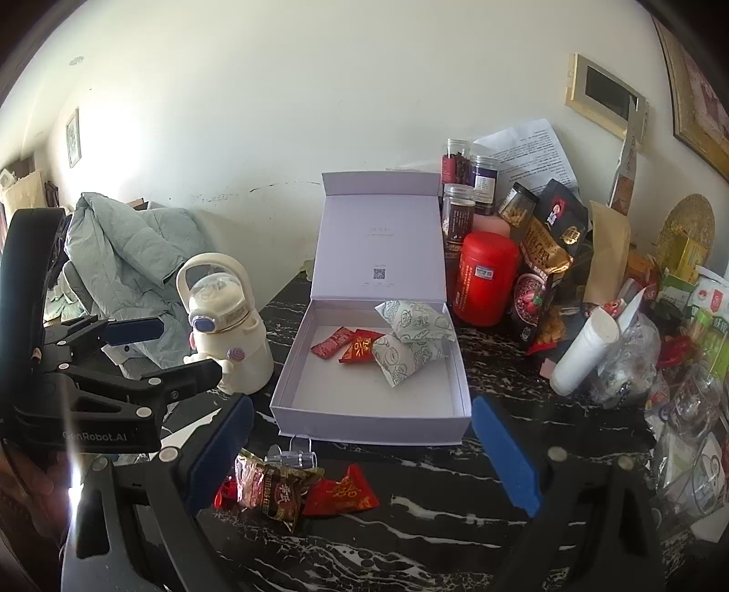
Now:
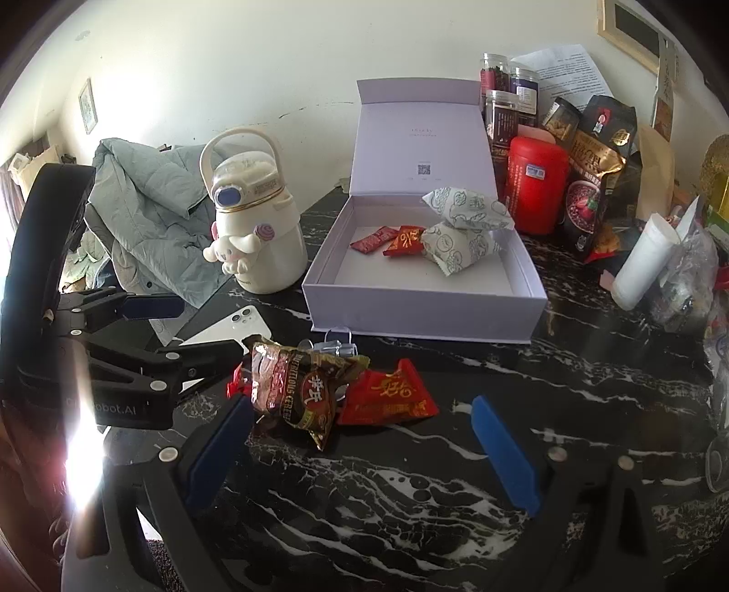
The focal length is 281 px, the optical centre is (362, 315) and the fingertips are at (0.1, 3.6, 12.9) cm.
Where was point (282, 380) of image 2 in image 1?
[260, 487]
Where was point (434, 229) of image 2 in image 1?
[384, 341]
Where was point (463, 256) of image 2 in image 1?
[407, 367]
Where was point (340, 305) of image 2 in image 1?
[301, 420]
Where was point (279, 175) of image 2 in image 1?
[246, 301]
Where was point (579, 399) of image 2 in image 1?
[502, 488]
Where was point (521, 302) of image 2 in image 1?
[450, 420]
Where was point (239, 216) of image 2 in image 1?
[214, 339]
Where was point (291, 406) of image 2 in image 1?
[268, 505]
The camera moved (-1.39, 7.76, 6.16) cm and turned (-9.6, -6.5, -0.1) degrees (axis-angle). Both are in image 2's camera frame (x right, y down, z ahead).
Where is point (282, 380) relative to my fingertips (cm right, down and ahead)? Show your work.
Match in image 1: (260, 487)
Lens distortion: too large to triangulate
Depth ≈ 18.7 cm
Right of the camera ≈ -5.5 cm
Down from the camera ≈ 4.6 cm
From the fingertips = (right, down, depth) - fingertips = (-5.5, 4.6, 18.7) - (0.1, 3.6, 12.9) = (-5.6, 1.0, 5.8) cm
Between the fingers? no
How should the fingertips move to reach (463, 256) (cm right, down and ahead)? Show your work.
Match in image 1: (407, 367)
Lens distortion: too large to triangulate
Depth ≈ 31.1 cm
Right of the camera ≈ 11.9 cm
Down from the camera ≈ -6.9 cm
From the fingertips = (right, down, depth) - fingertips = (11.9, -6.9, 31.1) - (0.1, 3.6, 12.9) = (11.8, -10.5, 18.2) cm
Between the fingers? no
